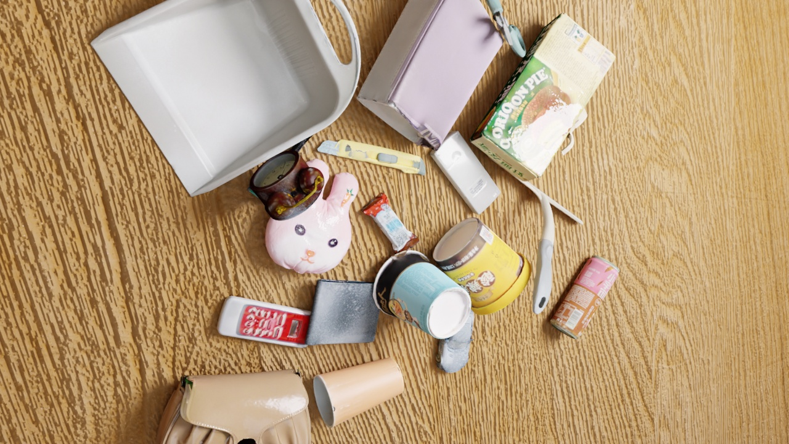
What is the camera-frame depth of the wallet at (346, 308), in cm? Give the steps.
Opposite edges: (310, 312), (379, 312)
Physical size across the view ≈ 10.2 cm
Apparent size = 379 − 310 = 69 px
Focal length ≈ 570 px
Distance = focal length × physical size ÷ apparent size = 570 × 10.2 ÷ 69 = 84.3 cm
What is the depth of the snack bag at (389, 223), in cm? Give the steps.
Opposite edges: (371, 200), (410, 248)
Physical size across the view ≈ 9.3 cm
Apparent size = √((410 − 371)² + (248 − 200)²) = 62 px
Distance = focal length × physical size ÷ apparent size = 570 × 9.3 ÷ 62 = 85.5 cm
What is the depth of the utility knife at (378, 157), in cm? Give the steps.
Opposite edges: (321, 143), (425, 167)
Physical size across the view ≈ 15.7 cm
Apparent size = √((425 − 321)² + (167 − 143)²) = 107 px
Distance = focal length × physical size ÷ apparent size = 570 × 15.7 ÷ 107 = 83.6 cm
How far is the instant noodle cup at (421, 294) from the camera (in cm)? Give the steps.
Opposite edges: (378, 271), (468, 316)
Physical size across the view ≈ 14.8 cm
Apparent size = √((468 − 378)² + (316 − 271)²) = 101 px
Distance = focal length × physical size ÷ apparent size = 570 × 14.8 ÷ 101 = 83.5 cm
